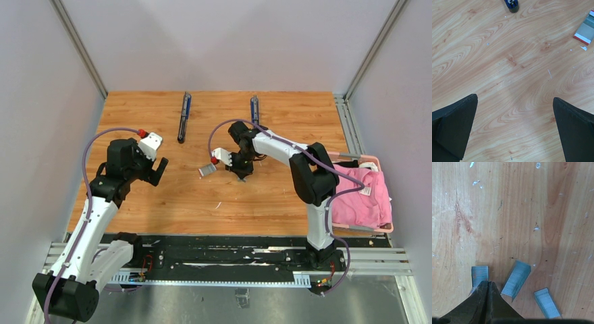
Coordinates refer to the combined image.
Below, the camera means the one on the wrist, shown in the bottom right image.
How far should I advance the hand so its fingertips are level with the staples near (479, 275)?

0.7 centimetres.

